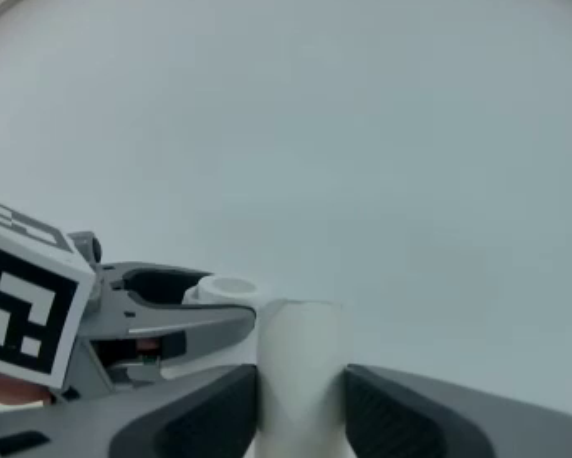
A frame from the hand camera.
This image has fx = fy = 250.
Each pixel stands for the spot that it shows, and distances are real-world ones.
The spot at pixel (333, 109) and the spot at pixel (139, 328) sit about 14 inches from each other.
Checking the spot at pixel (445, 23) against the spot at pixel (331, 354), the farther from the camera turns out to be the spot at pixel (445, 23).
Of the pair the bare pale tube at pixel (296, 402) and the spot at pixel (166, 232), the one farther out is the spot at pixel (166, 232).
Straight-line distance, the spot at pixel (331, 354) to the bare pale tube at pixel (296, 402): 1 inch.
The depth at the spot at pixel (452, 318) is 12 inches.
The distance from the camera to the spot at pixel (141, 338) is 5 inches.
In this image, the depth of the spot at pixel (139, 328) is roughly 5 inches.
